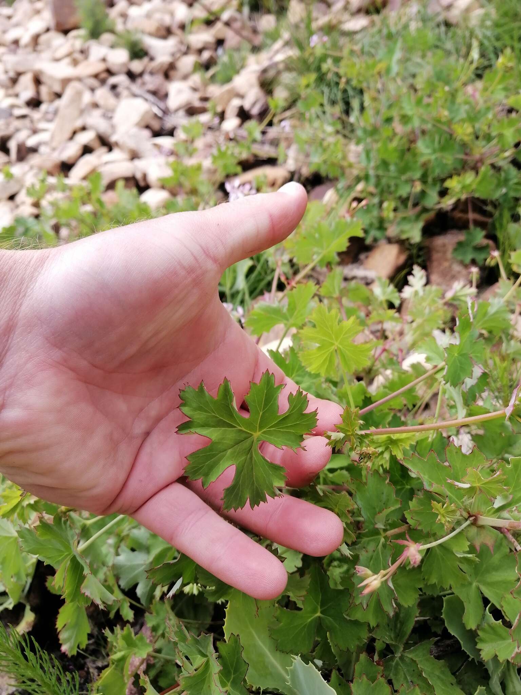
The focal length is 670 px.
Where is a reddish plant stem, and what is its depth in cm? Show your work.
Position in the image: (438, 425)
Endpoints: (360, 433), (504, 415)
Apparent size = √((504 − 360)² + (433 − 415)²) = 145 px
Physical size ≈ 6.3 cm
Depth = focal length × physical size / apparent size = 670 × 6.3 / 145 = 29.1 cm
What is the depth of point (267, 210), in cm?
32.2
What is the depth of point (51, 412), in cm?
31.0
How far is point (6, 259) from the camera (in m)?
0.325
